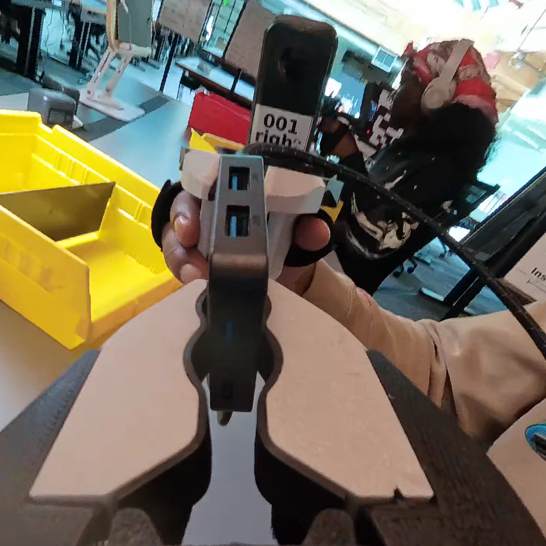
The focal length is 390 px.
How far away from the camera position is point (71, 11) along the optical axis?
3554 millimetres

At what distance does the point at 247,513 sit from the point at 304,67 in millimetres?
319

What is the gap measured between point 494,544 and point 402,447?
0.061 ft

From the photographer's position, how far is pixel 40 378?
11.79 inches

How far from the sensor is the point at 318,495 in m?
0.06

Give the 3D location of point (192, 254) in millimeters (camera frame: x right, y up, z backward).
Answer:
(-45, 9, -212)

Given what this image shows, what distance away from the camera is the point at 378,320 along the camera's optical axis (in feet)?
1.29

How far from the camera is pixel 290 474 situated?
0.216 feet

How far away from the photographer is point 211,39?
5007 mm

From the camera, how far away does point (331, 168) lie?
0.837ft

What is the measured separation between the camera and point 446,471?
68mm

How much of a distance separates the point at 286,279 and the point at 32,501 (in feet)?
0.74

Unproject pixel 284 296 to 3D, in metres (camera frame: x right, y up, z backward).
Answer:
(0.003, -0.008, -0.116)

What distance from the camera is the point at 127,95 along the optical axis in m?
1.32

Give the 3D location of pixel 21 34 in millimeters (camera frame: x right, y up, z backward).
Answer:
(-2164, 2009, -3359)
